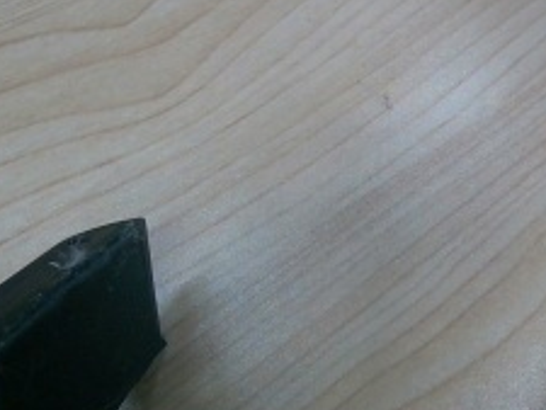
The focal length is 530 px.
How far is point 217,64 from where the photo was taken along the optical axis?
127 mm

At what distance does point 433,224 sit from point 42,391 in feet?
0.231

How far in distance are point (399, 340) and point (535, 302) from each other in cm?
2.7

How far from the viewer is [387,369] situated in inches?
3.55

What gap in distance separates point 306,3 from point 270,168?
4.8 cm

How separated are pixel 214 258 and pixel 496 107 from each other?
6.8 centimetres

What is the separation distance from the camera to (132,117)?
0.405 ft

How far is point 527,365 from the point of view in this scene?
86mm

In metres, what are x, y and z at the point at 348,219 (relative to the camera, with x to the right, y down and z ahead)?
(0.015, 0.003, 0.104)

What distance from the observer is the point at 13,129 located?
0.127m

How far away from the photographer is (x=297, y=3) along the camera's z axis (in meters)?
0.133

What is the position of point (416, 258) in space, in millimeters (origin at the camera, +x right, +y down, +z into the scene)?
(28, 10, 98)

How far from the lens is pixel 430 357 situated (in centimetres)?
9.0

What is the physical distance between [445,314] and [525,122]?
0.048 meters

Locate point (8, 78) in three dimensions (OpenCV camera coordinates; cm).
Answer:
(-6.0, -2.9, 13.4)

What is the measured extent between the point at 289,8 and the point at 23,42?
64 mm

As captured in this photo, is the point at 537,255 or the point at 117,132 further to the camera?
the point at 117,132

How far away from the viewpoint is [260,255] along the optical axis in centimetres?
10.4

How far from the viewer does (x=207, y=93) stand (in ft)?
0.406
